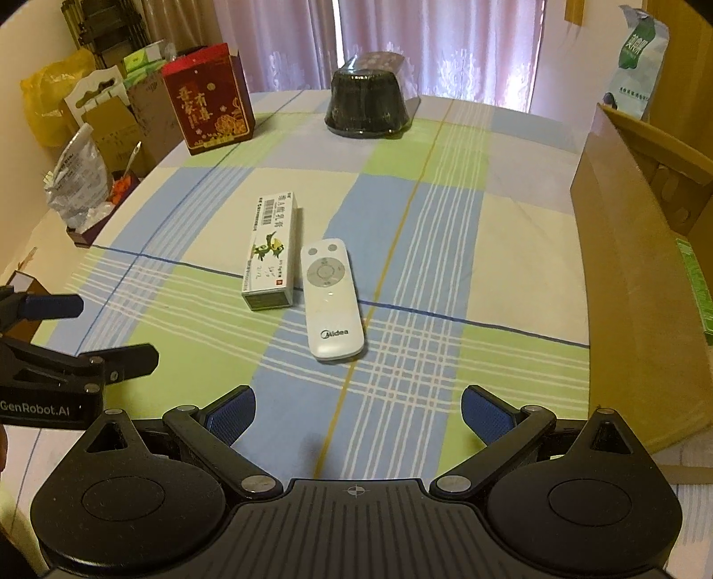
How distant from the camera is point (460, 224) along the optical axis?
0.31 metres

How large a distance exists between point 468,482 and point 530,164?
437mm

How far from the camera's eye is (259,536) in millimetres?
43

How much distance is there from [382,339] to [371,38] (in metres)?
1.37

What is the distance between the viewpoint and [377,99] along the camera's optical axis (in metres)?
0.38

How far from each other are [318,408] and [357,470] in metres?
0.05

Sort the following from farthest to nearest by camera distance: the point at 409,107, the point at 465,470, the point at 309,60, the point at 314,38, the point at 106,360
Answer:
the point at 309,60 > the point at 314,38 > the point at 409,107 > the point at 106,360 > the point at 465,470

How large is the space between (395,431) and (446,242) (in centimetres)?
17.8

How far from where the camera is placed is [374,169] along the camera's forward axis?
0.37m

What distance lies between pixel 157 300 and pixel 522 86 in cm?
142.7

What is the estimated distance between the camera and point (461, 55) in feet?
3.25

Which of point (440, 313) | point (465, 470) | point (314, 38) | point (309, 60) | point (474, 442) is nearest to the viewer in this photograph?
point (465, 470)

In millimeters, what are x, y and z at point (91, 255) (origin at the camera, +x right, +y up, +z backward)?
(-364, 73, -347)

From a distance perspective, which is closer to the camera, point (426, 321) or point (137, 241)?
point (426, 321)

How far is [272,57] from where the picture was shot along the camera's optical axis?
1.16 metres

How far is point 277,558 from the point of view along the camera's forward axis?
3.9 cm

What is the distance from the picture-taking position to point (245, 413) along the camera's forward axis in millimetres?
113

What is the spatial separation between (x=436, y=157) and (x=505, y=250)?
16.7 centimetres

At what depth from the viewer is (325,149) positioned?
1.341 feet

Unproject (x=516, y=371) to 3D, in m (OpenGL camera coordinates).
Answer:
(0.119, -0.047, -0.226)

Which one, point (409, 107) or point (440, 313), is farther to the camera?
point (409, 107)

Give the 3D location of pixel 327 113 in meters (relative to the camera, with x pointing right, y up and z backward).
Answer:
(-0.044, 0.292, -0.438)

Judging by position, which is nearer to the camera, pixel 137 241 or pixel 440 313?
pixel 440 313
